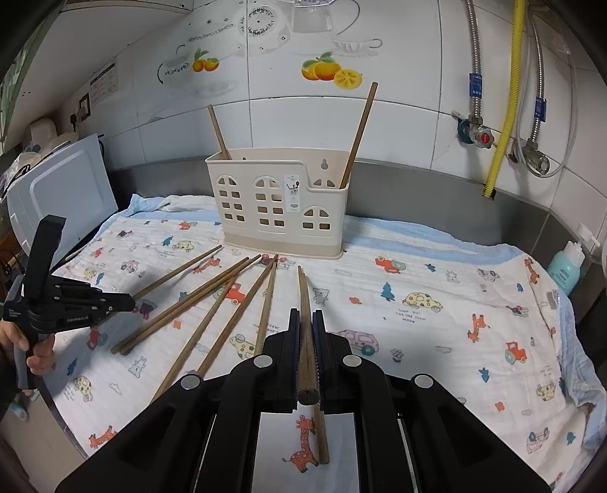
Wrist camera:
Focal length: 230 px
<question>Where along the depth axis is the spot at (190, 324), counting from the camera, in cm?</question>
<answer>24.8</answer>
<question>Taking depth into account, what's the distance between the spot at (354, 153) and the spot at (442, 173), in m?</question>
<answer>0.199</answer>
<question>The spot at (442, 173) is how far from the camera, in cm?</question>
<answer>33.9</answer>
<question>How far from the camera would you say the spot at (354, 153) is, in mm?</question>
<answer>262</answer>
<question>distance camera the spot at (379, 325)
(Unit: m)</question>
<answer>0.245</answer>
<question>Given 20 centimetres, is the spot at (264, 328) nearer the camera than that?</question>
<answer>no</answer>
